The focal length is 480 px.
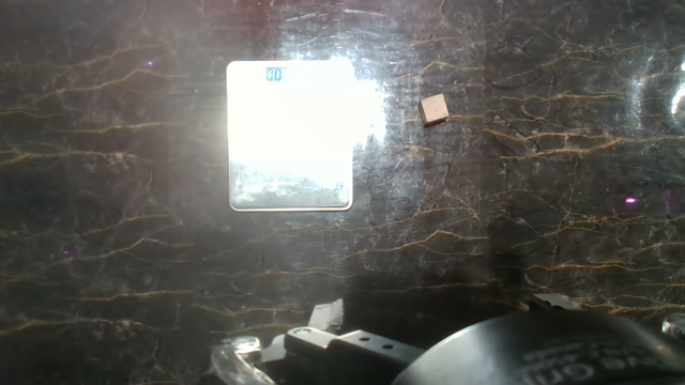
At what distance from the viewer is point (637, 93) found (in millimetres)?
419

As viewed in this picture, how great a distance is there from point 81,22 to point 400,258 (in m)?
0.344

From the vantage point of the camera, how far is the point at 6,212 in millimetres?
427

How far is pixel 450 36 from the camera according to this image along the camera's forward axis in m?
0.419

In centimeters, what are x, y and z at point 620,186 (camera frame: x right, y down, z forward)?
(23.4, -0.8, 42.1)

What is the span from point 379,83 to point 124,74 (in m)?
0.221

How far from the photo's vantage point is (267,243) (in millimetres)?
424

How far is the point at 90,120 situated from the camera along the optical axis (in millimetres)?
423

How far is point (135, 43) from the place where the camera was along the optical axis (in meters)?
0.421

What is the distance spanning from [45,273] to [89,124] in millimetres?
137

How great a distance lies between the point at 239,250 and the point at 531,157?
0.267 meters

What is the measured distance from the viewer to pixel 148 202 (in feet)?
1.393

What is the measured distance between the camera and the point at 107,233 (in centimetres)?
42.6

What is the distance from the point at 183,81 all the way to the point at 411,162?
21.0cm

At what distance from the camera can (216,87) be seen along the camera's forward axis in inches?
16.58

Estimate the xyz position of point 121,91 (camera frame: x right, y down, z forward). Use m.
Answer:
(-0.198, -0.091, 0.422)

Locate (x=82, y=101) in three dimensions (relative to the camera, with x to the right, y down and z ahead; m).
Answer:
(-0.232, -0.082, 0.423)

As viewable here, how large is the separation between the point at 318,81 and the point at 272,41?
0.177 feet
